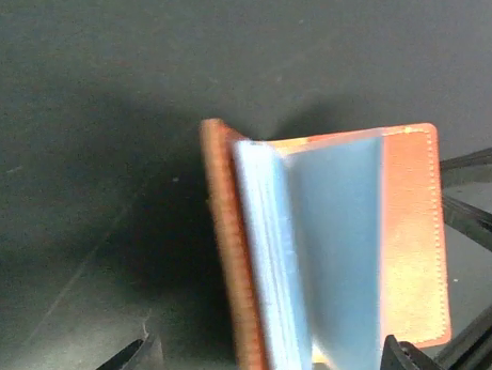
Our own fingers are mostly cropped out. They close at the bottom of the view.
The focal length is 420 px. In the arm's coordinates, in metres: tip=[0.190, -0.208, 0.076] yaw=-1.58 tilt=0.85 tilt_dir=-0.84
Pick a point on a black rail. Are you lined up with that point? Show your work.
Black rail: pixel (482, 311)
Where the gripper would land, going straight down: (149, 322)
Offset right in the image: about 0.261 m
Offset up in the image: about -0.019 m, ignoring height (the point only appears above the landing spot because of the viewpoint)
Image right, in the arm's axes = (cos(yaw), sin(yaw)) = (cos(-1.58), sin(-1.58)) = (-0.009, -1.000)
Image up, in the arm's axes = (-sin(yaw), cos(yaw)) = (1.000, -0.009)
Move = offset right * image right + offset up * image up = 0.261 * (-0.009, -1.000) + (-0.019) * (1.000, -0.009) = (-0.021, -0.261) m
New position = tip + move = (0.190, -0.208) + (-0.021, -0.261) = (0.169, -0.469) m
Length of the move = sqrt((-0.021)^2 + (-0.261)^2) = 0.262 m
Lined up (within 0.02 m)? 0.262 >= 0.02, so no
